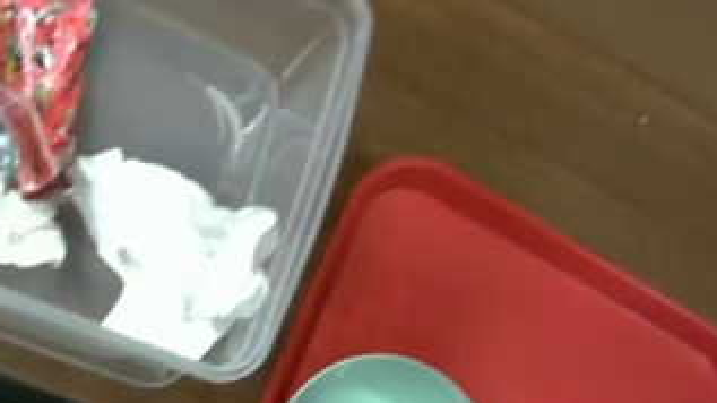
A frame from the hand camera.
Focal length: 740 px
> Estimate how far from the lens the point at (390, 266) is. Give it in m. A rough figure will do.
0.42 m
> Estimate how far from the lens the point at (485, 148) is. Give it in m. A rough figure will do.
0.48 m
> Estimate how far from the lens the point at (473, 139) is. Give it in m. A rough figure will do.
0.47 m
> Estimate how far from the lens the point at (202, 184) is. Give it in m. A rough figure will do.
0.38 m
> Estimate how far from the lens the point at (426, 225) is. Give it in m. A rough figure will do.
0.44 m
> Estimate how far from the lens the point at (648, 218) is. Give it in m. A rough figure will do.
0.52 m
